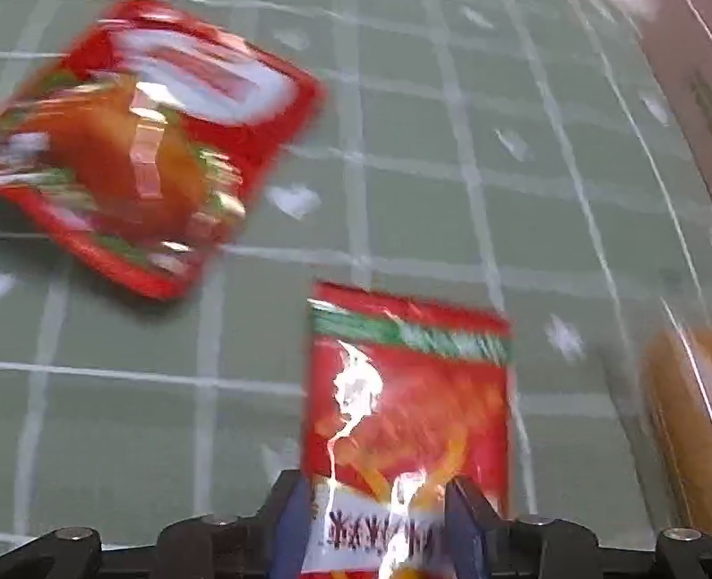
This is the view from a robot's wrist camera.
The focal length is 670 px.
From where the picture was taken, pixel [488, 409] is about nineteen centimetres away.
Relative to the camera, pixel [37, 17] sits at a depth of twenty-seven centimetres.
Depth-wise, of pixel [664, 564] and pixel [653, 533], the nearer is pixel [664, 564].
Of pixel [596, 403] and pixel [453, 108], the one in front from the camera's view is pixel [596, 403].
